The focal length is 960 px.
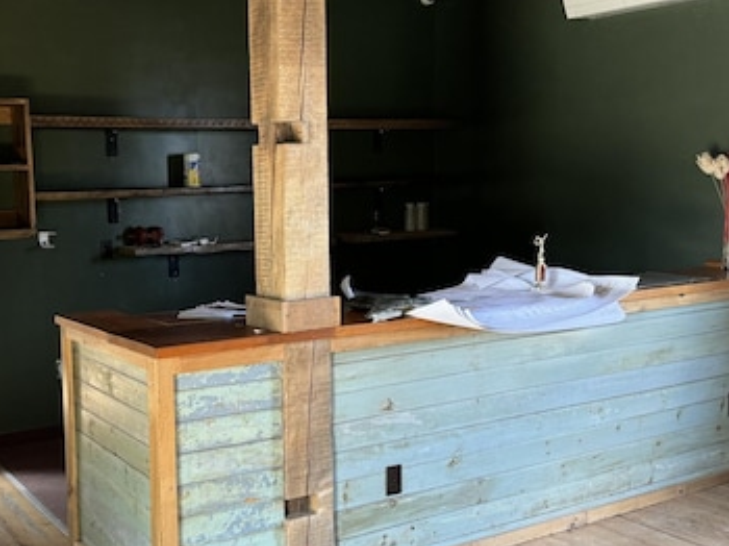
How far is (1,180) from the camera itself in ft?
15.5

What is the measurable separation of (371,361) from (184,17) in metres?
2.77

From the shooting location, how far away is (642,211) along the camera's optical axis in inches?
207

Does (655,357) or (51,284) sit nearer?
(655,357)

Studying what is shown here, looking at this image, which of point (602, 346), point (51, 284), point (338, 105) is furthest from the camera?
point (338, 105)

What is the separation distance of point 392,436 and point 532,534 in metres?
0.82

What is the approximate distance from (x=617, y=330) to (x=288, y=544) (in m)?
1.65

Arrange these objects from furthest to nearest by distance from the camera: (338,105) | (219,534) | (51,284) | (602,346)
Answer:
(338,105) > (51,284) > (602,346) > (219,534)

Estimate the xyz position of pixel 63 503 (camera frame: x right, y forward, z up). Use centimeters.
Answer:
(-131, 407, -101)

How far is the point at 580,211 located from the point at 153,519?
134 inches

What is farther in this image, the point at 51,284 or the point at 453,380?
the point at 51,284

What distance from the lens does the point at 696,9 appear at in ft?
16.0

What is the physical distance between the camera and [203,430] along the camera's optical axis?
2934mm

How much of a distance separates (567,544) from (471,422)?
64 cm

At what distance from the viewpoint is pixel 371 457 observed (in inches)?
131

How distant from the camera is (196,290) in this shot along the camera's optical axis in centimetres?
541

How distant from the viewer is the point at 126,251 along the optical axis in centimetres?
501

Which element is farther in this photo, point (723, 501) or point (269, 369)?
point (723, 501)

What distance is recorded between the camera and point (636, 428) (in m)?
4.14

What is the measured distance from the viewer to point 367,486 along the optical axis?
3332 mm

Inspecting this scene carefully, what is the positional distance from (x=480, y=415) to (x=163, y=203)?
95.1 inches

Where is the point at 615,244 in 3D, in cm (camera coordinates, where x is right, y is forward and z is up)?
(134, 540, 15)

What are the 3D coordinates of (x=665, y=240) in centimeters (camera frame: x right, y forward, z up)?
(153, 516, 17)
